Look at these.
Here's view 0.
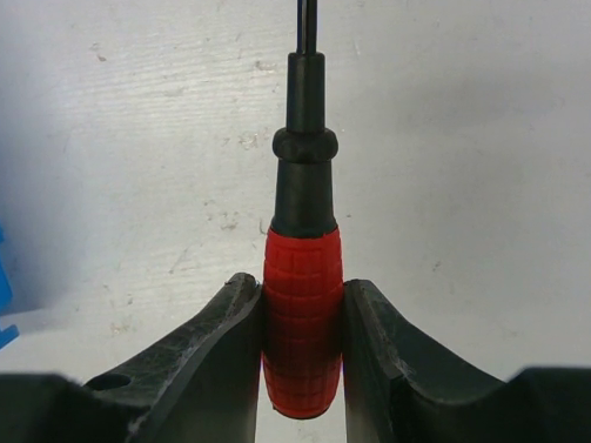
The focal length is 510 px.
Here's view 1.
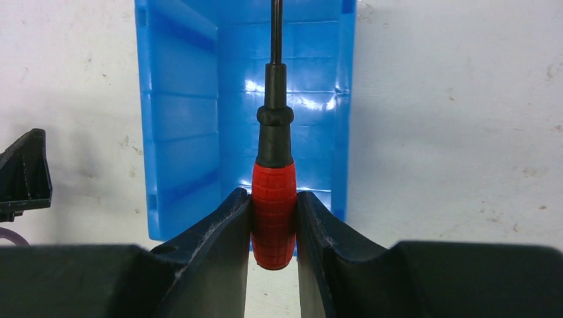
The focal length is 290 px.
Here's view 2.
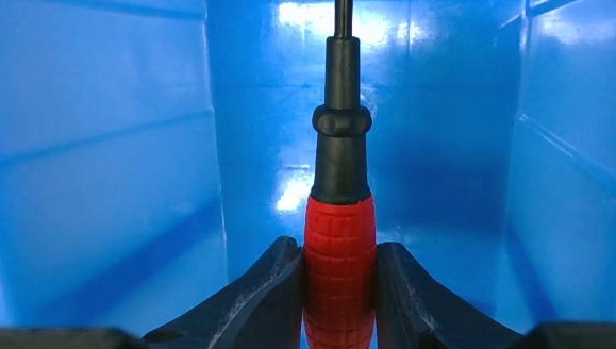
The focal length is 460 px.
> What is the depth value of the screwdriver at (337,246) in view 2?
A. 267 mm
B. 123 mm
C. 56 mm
B
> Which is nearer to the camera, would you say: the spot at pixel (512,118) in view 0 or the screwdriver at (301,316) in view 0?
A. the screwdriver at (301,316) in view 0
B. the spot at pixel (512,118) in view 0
A
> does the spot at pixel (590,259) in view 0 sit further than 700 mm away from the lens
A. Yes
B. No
B
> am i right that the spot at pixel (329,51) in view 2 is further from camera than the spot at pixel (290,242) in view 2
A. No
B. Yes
A
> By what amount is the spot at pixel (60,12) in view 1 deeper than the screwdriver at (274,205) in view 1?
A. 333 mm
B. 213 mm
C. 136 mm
B
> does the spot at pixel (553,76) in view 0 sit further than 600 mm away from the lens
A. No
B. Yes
A
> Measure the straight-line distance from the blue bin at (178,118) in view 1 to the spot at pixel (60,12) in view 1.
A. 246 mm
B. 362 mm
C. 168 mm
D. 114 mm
A
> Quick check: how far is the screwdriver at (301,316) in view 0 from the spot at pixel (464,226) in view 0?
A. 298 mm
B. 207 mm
B
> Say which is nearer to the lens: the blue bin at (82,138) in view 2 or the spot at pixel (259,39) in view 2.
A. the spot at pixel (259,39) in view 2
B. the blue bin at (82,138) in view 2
B
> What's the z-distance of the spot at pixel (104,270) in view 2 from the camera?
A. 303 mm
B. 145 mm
B
